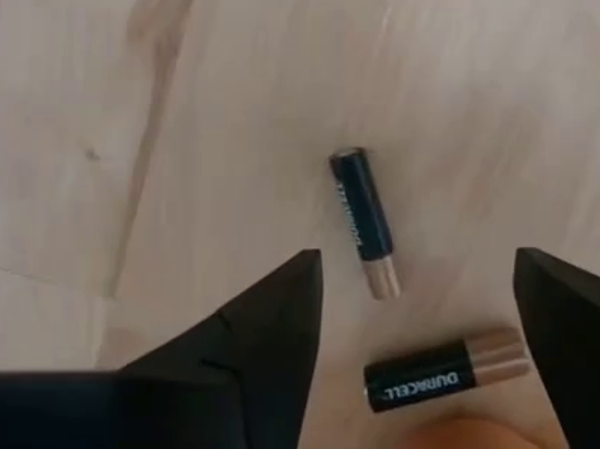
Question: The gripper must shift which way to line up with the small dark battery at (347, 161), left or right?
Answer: left

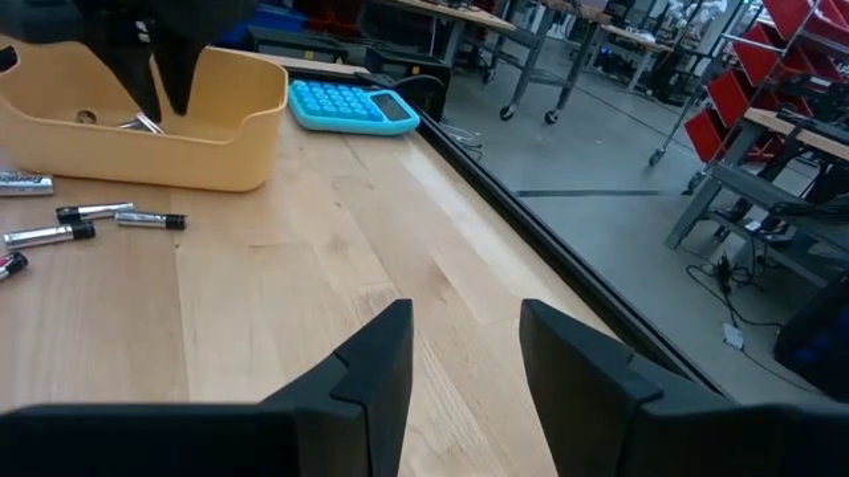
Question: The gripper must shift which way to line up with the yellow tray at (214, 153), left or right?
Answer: left

